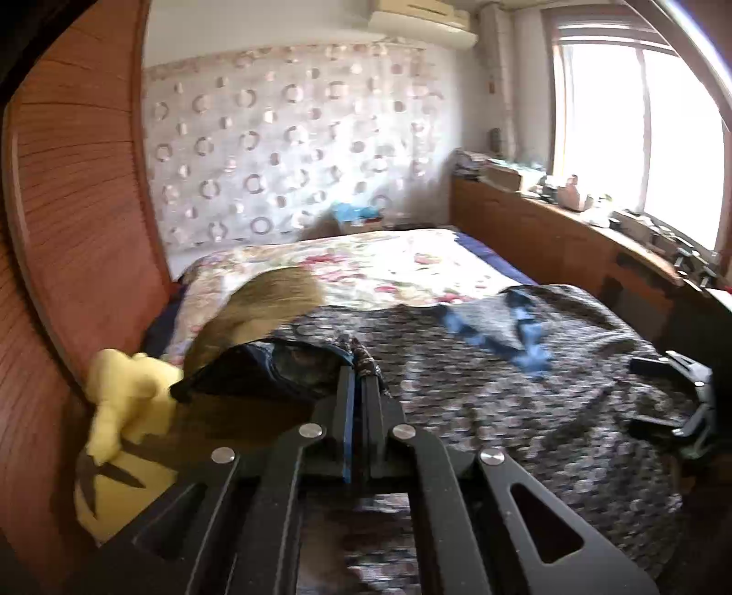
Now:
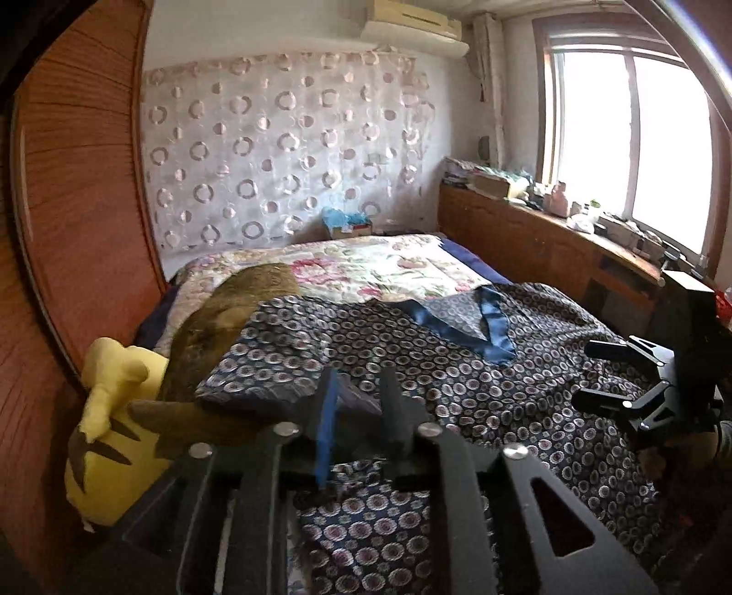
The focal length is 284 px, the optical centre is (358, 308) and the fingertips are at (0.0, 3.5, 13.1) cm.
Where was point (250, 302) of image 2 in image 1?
[272, 313]
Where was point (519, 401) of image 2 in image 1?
[560, 417]
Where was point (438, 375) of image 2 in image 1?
[478, 391]
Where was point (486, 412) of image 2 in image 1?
[531, 431]
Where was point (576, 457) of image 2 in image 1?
[616, 472]
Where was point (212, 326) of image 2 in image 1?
[231, 341]
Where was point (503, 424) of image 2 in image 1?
[548, 443]
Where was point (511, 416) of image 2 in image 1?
[555, 434]
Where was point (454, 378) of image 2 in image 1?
[495, 394]
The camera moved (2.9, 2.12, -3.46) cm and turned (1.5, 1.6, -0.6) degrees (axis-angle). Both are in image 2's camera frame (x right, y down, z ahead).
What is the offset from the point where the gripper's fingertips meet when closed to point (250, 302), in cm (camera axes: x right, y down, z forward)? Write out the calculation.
Same point in image 1: (272, 313)
Lens distortion: small
Without the rotation = (272, 313) rotated by (-1.5, -1.6, 0.6) degrees = (263, 320)
Parallax in y = 320 − 302 = 18 px
Pixels from centre = 320 − 308 = 12 px
Depth = (focal length × move down − pixels from centre × move ahead) / parallax = (284 × 2.12 − 12 × (-3.46)) / 18 = (602.08 − (-41.52)) / 18 = 643.6 / 18 = 35.8 cm
Right of the camera ≈ -14.3 cm
Down from the camera ≈ -0.8 cm
From the fingertips = (right, down, depth) − fingertips = (-14.3, -0.8, 35.8) − (0.0, 3.5, 13.1) = (-14.3, -4.3, 22.7) cm
Is that point where the fingertips would close? no
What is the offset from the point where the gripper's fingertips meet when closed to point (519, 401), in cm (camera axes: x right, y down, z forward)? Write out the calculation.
Same point in image 1: (560, 417)
Lens distortion: too large to triangulate
Depth ≈ 26.5 cm
Right of the camera ≈ 17.7 cm
Down from the camera ≈ 10.3 cm
From the fingertips = (right, down, depth) − fingertips = (17.7, 10.3, 26.5) − (0.0, 3.5, 13.1) = (17.7, 6.8, 13.4) cm
Is that point where the fingertips would close? no
